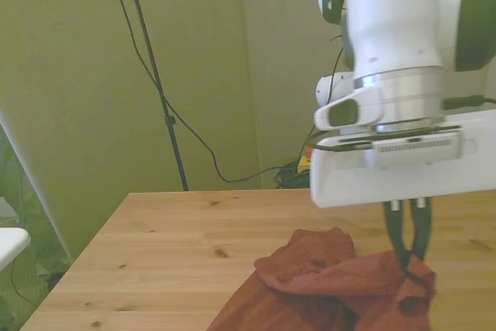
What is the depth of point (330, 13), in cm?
76.7
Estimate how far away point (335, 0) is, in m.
0.740
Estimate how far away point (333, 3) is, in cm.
74.6
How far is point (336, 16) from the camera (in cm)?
77.1
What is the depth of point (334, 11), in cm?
76.1
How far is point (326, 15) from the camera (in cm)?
77.5
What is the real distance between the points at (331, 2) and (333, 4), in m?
0.005
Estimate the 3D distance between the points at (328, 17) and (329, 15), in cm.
0.7
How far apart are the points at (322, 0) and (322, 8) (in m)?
0.015
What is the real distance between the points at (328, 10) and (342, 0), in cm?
3.3
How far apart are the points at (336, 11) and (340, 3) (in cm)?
1.6
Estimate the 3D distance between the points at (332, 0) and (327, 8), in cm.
2.0
